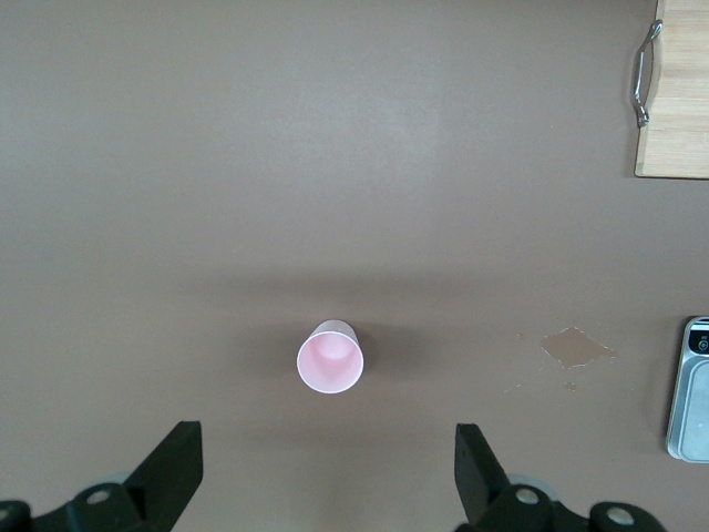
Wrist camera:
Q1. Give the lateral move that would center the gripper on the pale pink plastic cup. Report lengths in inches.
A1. Probably 1.1 in to the left.

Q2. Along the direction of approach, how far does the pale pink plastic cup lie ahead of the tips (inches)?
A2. Around 15.7 in to go.

